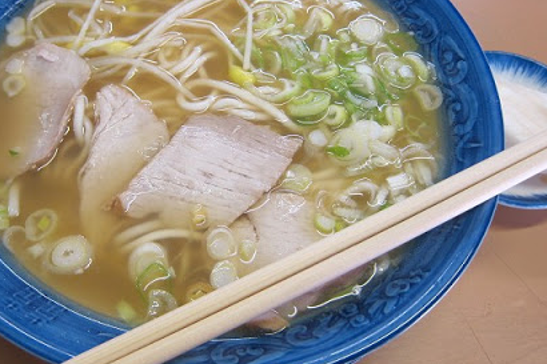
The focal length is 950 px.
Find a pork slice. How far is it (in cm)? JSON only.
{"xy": [210, 171], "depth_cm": 34.0}
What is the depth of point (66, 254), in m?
0.323
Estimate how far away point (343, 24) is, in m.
0.389
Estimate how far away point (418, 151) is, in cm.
35.0
